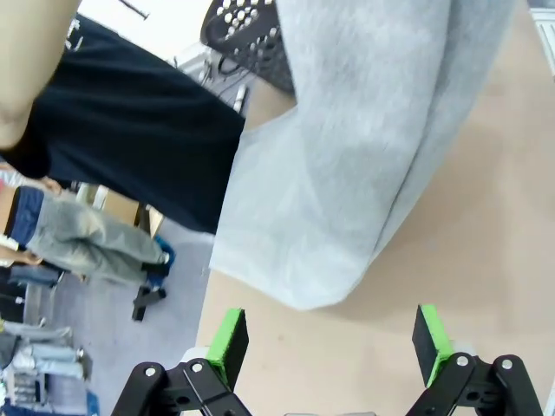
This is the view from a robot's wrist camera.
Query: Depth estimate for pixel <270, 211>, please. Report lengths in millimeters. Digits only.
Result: 532
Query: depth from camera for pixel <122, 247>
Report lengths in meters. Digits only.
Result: 1.866
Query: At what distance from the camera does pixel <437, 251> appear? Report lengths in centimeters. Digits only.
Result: 36.0
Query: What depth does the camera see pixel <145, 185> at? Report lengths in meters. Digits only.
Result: 0.539
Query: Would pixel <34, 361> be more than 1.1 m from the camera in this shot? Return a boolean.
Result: true
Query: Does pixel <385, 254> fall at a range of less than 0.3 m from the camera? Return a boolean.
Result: false
